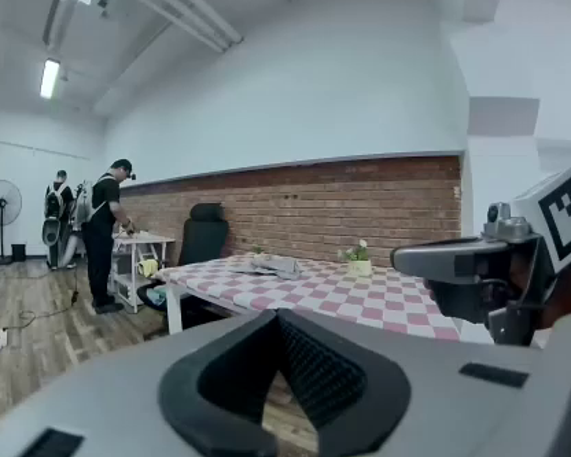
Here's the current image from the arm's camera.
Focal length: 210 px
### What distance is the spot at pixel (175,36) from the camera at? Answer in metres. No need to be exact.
Around 1.65 m

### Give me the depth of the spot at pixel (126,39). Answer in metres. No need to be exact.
Around 1.56 m

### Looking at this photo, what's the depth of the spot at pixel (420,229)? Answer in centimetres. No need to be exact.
Around 113 cm

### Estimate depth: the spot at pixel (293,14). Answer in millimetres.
Around 1267 mm

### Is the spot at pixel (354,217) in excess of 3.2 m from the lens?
No

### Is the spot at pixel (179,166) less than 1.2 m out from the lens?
No

